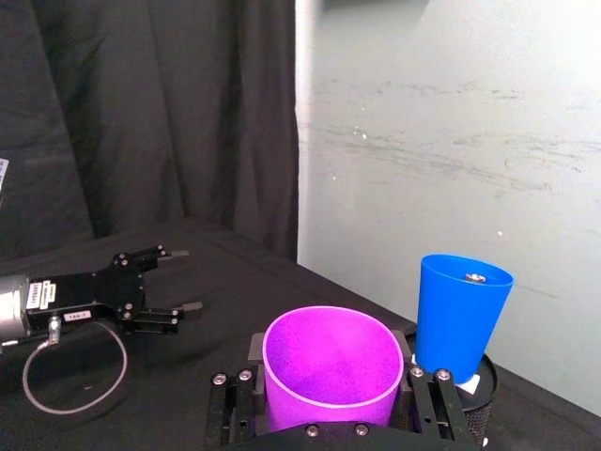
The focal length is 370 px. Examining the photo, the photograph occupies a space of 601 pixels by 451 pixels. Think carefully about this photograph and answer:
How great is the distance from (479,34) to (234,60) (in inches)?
19.38

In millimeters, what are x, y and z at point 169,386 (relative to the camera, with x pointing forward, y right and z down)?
(398, -141, 174)

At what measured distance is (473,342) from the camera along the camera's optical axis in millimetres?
253

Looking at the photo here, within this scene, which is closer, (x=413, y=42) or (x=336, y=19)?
(x=413, y=42)

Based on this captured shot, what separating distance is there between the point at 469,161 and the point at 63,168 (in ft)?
2.48

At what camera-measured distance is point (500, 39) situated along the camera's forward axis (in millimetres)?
591

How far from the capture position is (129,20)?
68.0 cm

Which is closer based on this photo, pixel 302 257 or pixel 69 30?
pixel 69 30

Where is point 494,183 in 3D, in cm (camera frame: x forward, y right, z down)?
(65.7, 34.8, -7.6)

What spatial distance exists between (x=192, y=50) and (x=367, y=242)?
0.58 m

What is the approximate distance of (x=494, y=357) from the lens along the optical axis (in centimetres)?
74.6

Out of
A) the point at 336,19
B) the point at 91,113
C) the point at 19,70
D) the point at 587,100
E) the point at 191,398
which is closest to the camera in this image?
the point at 191,398

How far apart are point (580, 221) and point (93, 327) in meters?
0.74

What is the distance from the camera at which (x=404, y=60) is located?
2.358 ft

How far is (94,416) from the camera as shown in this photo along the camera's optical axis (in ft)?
1.19

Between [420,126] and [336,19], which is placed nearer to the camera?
[420,126]

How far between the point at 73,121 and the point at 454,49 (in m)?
0.70

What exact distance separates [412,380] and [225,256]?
0.58 meters

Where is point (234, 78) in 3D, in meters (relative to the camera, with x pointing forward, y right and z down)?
(0.832, -0.147, -0.333)

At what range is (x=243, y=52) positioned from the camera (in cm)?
82.3

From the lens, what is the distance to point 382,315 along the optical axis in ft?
1.70

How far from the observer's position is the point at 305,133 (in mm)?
965

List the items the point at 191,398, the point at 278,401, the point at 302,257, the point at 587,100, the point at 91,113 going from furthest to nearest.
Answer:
the point at 302,257, the point at 91,113, the point at 587,100, the point at 191,398, the point at 278,401
